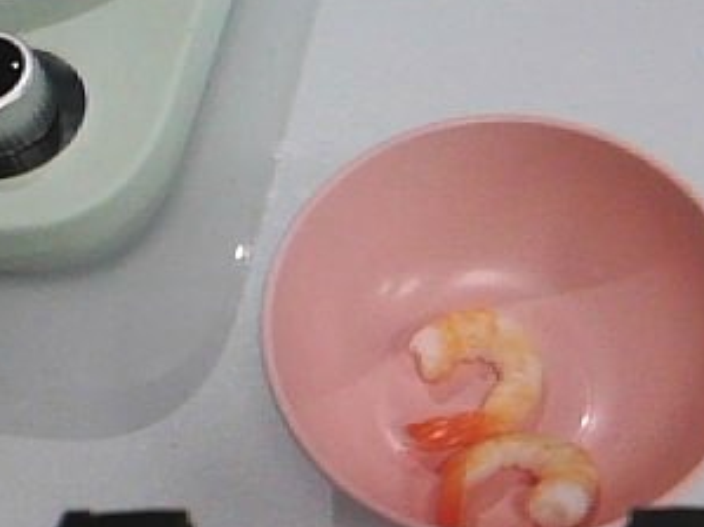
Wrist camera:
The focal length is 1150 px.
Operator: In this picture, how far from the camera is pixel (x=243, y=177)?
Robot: 41.9 cm.
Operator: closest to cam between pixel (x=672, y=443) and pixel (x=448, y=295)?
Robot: Pixel (x=672, y=443).
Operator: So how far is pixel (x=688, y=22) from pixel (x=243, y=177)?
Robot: 18.0 cm.
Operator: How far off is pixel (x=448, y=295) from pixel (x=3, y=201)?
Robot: 13.9 cm.
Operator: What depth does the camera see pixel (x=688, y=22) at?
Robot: 43.9 cm.
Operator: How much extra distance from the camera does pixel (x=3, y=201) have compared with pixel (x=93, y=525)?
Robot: 24.4 cm.
